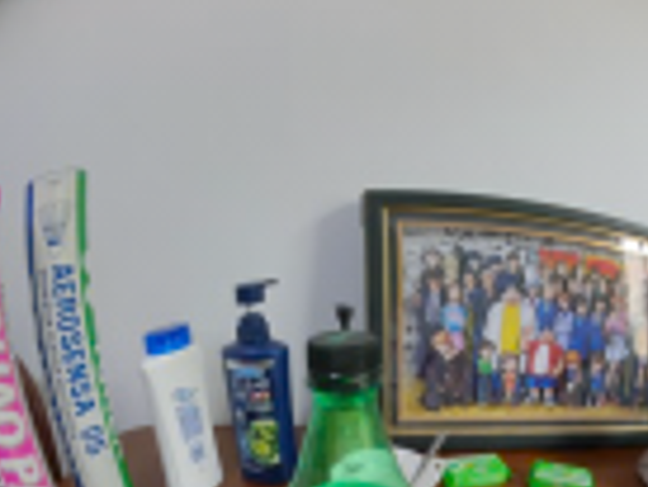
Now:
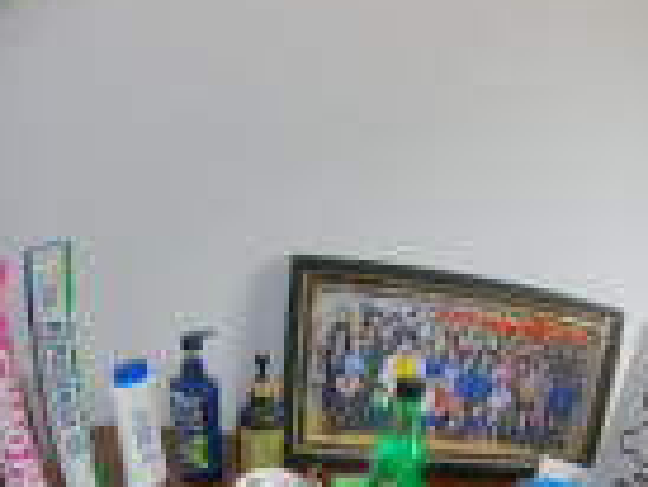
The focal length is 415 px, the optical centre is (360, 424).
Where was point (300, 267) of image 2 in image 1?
[376, 204]
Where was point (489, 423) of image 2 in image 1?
[608, 381]
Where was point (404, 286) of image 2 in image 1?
[499, 222]
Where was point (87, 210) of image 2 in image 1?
[106, 176]
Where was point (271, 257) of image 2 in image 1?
[337, 202]
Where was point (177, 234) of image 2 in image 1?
[217, 186]
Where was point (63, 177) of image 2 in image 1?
[77, 146]
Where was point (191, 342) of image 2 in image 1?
[248, 294]
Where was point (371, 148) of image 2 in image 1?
[435, 81]
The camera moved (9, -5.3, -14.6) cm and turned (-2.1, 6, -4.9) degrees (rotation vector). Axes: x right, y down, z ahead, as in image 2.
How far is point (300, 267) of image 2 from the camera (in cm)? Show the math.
Same point in image 1: (376, 204)
Lens distortion: too large to triangulate
Estimated depth ~ 60.4 cm
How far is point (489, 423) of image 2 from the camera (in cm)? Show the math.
Same point in image 1: (608, 381)
Lens distortion: too large to triangulate
Estimated depth ~ 72.6 cm
